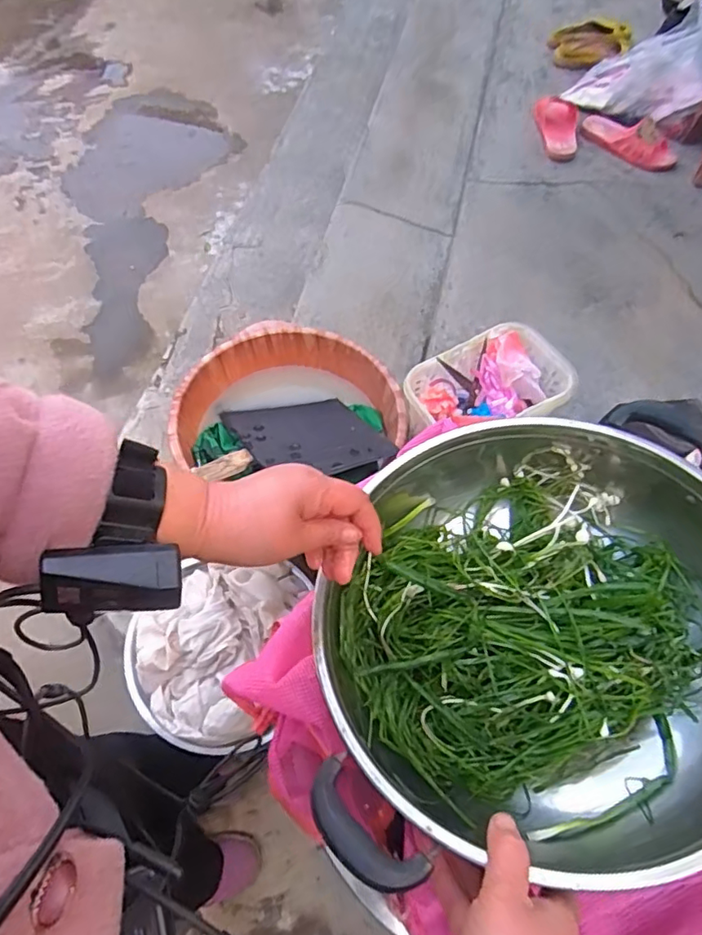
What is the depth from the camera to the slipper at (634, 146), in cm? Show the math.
Opposite edges: (584, 117), (676, 163)
True size across the view ≈ 23.2 cm
Size in pixels = √((676 - 584)² + (163 - 117)²) = 103 px
Focal length ≈ 570 px
Distance = focal length · true size / size in pixels = 570 · 23.2 / 103 = 128.4 cm
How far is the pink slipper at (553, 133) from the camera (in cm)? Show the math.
Opposite edges: (555, 97), (555, 161)
True size across the view ≈ 14.9 cm
Size in pixels = 161 - 97 = 64 px
Distance = focal length · true size / size in pixels = 570 · 14.9 / 64 = 132.7 cm
